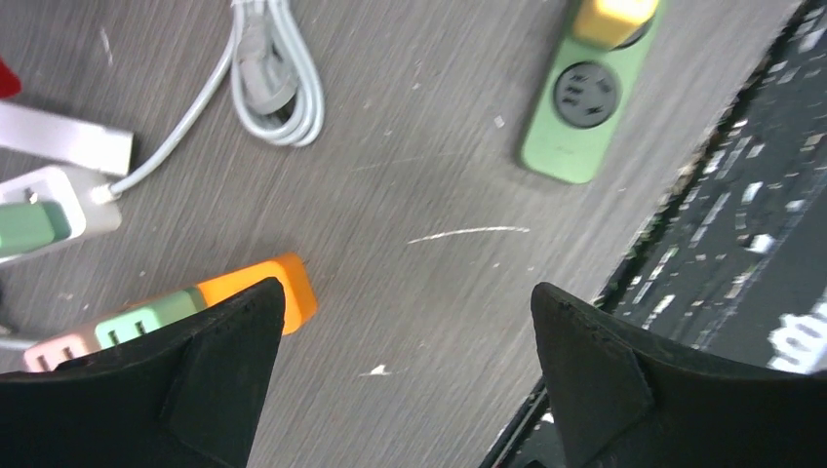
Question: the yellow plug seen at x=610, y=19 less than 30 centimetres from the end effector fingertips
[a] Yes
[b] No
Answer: [a] Yes

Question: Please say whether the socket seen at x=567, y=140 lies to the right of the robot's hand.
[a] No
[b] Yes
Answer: [b] Yes

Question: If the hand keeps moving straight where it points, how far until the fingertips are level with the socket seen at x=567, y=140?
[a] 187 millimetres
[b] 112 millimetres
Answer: [b] 112 millimetres

